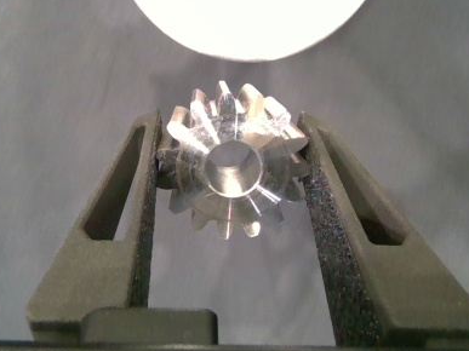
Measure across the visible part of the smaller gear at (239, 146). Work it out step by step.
True span ≈ 3.8 cm
Opposite edges: (216, 220), (257, 90)
Span in the image = √((257 - 216)² + (220 - 90)²) = 136 px
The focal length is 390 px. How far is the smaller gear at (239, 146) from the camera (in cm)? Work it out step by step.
Depth = focal length × true span / span in the image = 390 × 3.8 / 136 = 10.9 cm
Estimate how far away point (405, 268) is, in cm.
7.2
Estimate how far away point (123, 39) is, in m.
0.203
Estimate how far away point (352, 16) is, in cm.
20.5
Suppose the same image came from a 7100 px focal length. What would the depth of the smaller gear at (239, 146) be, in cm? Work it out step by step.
Depth = focal length × true span / span in the image = 7100 × 3.8 / 136 = 198.4 cm
